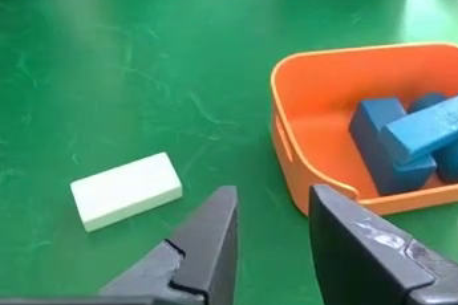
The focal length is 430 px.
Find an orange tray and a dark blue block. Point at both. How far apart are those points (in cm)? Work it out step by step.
Orange tray: pixel (321, 80), depth ≈ 29.4 cm
Dark blue block: pixel (446, 122), depth ≈ 27.1 cm
Offset in the image plane ≈ 8.0 cm
Depth offset = 29.4 − 27.1 = 2.3 cm
Straight-line distance = √(offset in the image plane² + depth offset²) = √(8.0² + 2.3²) = 8.3 cm
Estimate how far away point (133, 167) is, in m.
0.264
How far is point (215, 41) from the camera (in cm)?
37.0
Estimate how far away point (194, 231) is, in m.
0.079
